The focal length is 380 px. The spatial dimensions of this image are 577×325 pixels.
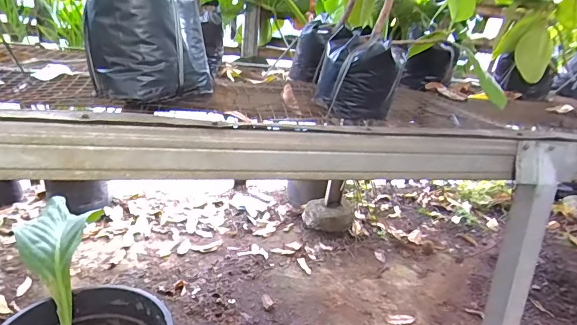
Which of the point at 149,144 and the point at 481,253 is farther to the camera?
the point at 481,253

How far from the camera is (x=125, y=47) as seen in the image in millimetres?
557

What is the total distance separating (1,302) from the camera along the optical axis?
1114 mm

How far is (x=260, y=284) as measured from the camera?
1.33 meters

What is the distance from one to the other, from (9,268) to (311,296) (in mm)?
1002

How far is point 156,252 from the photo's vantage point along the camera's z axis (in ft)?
4.72

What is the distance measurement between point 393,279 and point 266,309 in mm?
524

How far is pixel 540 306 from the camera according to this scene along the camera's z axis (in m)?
1.38

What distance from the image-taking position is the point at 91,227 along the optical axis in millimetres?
1541

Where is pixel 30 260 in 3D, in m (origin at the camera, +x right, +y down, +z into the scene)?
(-0.566, 0.216, 0.836)

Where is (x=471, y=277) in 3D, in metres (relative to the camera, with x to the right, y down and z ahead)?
(0.732, 0.461, 1.524)

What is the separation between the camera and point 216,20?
889 mm

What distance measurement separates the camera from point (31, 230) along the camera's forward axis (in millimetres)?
893

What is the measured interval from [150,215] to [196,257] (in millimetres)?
360

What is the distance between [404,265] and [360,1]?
1.03m

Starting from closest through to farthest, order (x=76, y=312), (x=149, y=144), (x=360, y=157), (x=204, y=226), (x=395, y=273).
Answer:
(x=149, y=144), (x=360, y=157), (x=76, y=312), (x=395, y=273), (x=204, y=226)

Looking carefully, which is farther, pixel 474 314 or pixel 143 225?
pixel 143 225

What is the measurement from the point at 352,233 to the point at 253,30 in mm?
1021

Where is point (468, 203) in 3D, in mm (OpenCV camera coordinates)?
(1026, 232, 2166)

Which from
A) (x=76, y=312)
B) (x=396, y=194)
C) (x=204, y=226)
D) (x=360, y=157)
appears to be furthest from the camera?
(x=396, y=194)

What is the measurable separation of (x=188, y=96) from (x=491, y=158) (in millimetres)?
534

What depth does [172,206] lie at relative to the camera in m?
1.79

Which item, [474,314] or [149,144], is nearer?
[149,144]
